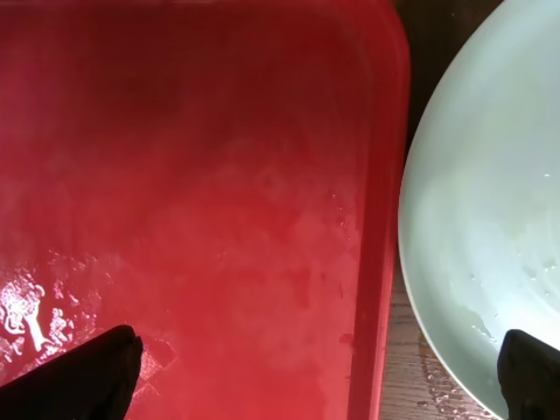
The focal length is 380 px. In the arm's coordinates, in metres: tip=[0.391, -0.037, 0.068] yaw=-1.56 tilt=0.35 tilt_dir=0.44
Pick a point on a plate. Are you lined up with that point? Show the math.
Plate: at (547, 204)
Spot straight below the gripper: (343, 267)
Error right in the picture ~ 0.081 m
Error up in the picture ~ 0.031 m
Picture right, in the arm's axes = (cos(yaw), sin(yaw)) = (cos(-1.56), sin(-1.56)) = (0.011, -1.000)
Picture up, in the arm's axes = (-sin(yaw), cos(yaw)) = (1.000, 0.011)
Move = error right * picture right + error up * picture up = 0.081 * (0.011, -1.000) + 0.031 * (1.000, 0.011) = (0.032, -0.081) m
Target = tip + move = (0.391, -0.037) + (0.032, -0.081) = (0.423, -0.118) m
Distance to move = sqrt(0.032**2 + (-0.081)**2) = 0.087 m
Lined up (within 0.02 m)? 0.087 >= 0.02, so no
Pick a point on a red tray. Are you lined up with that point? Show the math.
Red tray: at (176, 130)
Spot straight below the gripper: (343, 267)
Error right in the picture ~ -0.077 m
Error up in the picture ~ 0.062 m
Picture right, in the arm's axes = (cos(yaw), sin(yaw)) = (cos(-1.56), sin(-1.56)) = (0.011, -1.000)
Picture up, in the arm's axes = (-sin(yaw), cos(yaw)) = (1.000, 0.011)
Move = error right * picture right + error up * picture up = -0.077 * (0.011, -1.000) + 0.062 * (1.000, 0.011) = (0.061, 0.078) m
Target = tip + move = (0.391, -0.037) + (0.061, 0.078) = (0.452, 0.041) m
Distance to move = sqrt(0.061**2 + 0.078**2) = 0.099 m
Lined up (within 0.02 m)? 0.099 >= 0.02, so no
